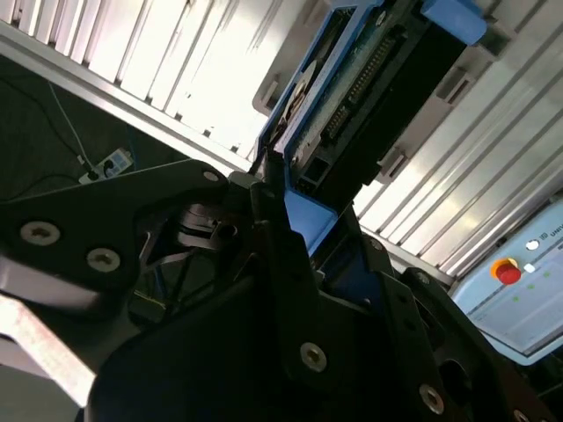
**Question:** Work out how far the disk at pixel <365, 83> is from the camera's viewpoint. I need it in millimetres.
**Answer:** about 110 millimetres

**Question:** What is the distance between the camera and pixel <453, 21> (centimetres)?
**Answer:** about 9.2 centimetres

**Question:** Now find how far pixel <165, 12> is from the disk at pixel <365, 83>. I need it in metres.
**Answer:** about 0.355 metres

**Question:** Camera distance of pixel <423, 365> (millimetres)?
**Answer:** about 75 millimetres

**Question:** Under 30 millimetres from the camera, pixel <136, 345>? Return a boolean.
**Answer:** false

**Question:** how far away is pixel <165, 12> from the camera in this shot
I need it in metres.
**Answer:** about 0.378 metres

